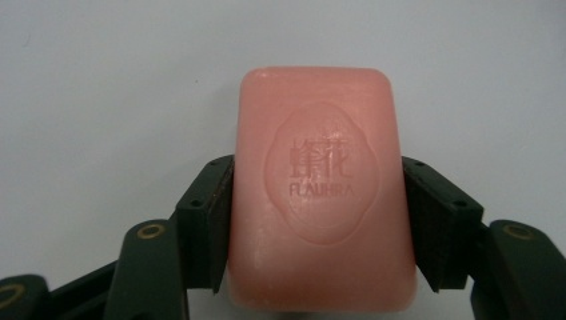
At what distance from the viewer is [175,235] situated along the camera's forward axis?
6.5 centimetres

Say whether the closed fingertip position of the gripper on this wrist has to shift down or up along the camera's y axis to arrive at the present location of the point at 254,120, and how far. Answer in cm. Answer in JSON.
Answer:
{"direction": "up", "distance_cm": 1.9}

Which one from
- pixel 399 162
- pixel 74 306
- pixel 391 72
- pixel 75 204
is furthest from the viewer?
pixel 391 72

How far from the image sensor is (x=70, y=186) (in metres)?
0.11

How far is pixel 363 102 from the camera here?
0.288 feet

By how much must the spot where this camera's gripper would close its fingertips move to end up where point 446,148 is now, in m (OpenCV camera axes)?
(0.058, -0.012, 0.006)

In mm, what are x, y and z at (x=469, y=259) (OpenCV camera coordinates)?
(45, 24, 70)

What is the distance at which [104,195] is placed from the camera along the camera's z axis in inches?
4.30

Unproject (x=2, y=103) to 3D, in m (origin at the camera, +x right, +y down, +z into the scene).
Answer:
(-0.117, -0.024, 0.120)

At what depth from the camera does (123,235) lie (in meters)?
0.10

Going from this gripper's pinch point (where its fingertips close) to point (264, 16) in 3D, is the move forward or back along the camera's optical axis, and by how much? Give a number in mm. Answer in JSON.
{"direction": "forward", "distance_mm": 26}

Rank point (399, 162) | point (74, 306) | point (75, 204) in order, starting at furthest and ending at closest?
point (75, 204) > point (399, 162) > point (74, 306)

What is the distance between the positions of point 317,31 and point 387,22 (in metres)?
0.04

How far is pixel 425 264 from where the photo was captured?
0.08m

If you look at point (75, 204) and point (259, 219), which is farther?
point (75, 204)

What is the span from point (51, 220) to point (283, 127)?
9.3 centimetres

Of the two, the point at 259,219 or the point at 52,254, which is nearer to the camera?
the point at 259,219

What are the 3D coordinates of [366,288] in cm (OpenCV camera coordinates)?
(2.1, 3.3, 7.4)

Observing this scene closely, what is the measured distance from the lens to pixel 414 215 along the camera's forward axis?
0.08 metres

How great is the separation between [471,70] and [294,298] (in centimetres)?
12.9

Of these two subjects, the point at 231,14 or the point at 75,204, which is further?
the point at 231,14

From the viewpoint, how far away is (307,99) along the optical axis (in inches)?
3.44

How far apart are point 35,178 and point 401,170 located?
0.434 feet

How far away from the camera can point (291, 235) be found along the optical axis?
0.253 feet

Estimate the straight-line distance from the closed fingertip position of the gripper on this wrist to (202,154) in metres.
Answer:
0.04

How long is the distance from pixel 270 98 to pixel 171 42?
0.245 ft

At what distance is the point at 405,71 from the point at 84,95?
141mm
